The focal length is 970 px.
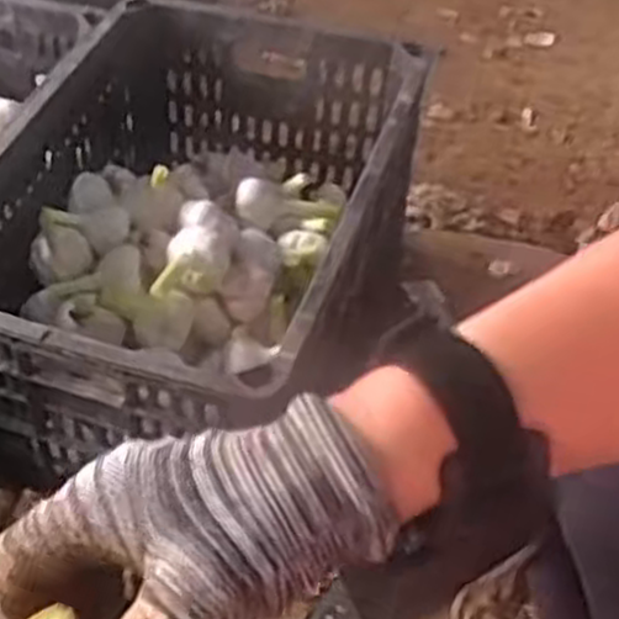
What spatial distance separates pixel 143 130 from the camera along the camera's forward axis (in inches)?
38.78

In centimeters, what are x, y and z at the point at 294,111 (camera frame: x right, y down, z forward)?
(-1.8, -18.1, 95.0)

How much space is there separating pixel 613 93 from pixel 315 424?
3.567 ft

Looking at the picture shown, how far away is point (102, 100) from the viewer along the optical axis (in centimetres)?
96.8

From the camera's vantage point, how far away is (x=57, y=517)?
27.9cm

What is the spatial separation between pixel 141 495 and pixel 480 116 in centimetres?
103.3

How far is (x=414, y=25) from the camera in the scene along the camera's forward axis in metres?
1.413

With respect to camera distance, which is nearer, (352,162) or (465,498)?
(465,498)

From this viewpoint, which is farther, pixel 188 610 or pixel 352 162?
pixel 352 162

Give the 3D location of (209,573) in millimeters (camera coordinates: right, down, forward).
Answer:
(-27, 72, 259)

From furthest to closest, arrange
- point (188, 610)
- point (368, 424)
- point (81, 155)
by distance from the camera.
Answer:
point (81, 155), point (368, 424), point (188, 610)

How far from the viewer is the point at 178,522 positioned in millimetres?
269

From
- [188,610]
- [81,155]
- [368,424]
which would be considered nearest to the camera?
[188,610]

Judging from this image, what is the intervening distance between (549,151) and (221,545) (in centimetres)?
99.7

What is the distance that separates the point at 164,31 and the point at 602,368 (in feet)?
2.341

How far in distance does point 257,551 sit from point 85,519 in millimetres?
54

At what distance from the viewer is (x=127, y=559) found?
27.6cm

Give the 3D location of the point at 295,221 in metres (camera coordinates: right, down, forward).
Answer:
(-0.015, -0.075, 0.880)

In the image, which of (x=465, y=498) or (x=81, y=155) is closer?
(x=465, y=498)

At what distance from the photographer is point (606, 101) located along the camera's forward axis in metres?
1.260

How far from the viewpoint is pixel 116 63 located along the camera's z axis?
94.7 centimetres

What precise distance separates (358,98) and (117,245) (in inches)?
10.42

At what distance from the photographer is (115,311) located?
774 millimetres
